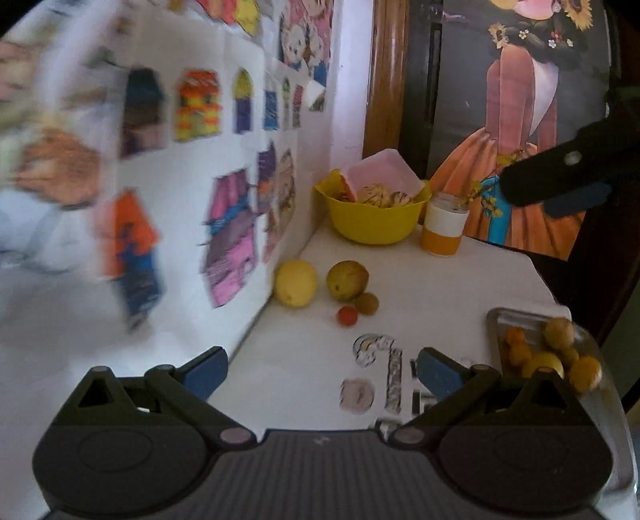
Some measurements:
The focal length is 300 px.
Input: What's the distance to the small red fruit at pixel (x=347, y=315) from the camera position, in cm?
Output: Somewhere near 34.6 cm.
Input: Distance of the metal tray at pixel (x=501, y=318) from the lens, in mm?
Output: Close to 367 mm.
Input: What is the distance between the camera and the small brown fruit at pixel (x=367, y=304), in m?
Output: Roughly 0.365 m from the viewpoint.
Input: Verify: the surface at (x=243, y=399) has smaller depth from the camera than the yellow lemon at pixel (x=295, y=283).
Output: yep
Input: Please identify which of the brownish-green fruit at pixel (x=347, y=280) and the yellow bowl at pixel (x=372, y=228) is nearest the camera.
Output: the brownish-green fruit
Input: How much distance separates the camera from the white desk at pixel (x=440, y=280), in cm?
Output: I'd estimate 45.6 cm.
